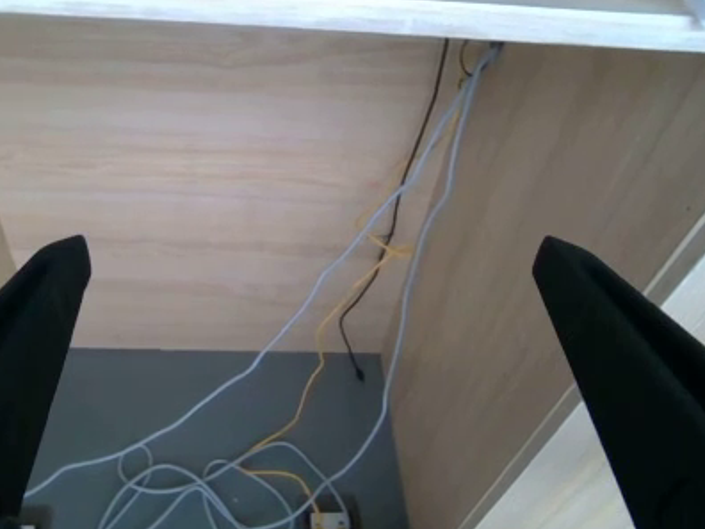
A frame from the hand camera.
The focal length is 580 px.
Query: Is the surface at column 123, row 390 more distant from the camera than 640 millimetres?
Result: Yes
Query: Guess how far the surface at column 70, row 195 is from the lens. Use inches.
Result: 37.7 inches
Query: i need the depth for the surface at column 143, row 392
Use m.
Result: 1.195 metres
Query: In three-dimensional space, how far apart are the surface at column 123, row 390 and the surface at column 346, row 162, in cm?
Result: 66.7 centimetres
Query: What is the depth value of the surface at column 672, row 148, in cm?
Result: 51.0 centimetres
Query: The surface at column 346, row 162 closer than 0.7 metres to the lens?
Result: No
